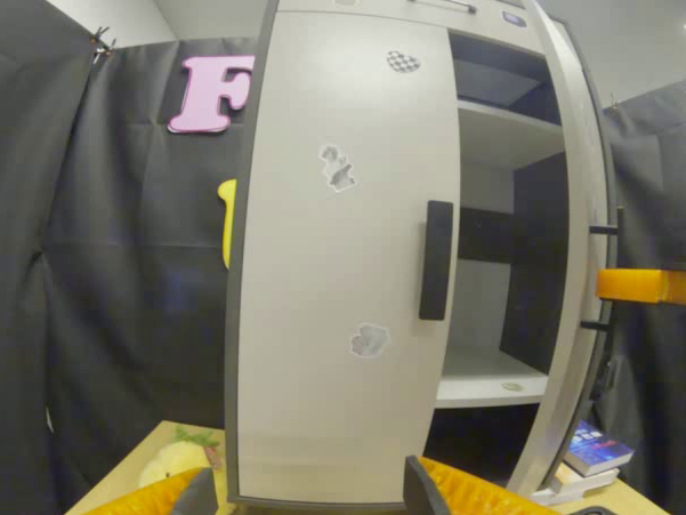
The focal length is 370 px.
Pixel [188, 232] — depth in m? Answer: 0.926 metres.
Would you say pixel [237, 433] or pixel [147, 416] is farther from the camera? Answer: Pixel [147, 416].
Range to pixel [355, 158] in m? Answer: 0.428 metres.
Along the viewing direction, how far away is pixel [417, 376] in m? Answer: 0.433 metres.
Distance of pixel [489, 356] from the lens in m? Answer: 0.691 metres.
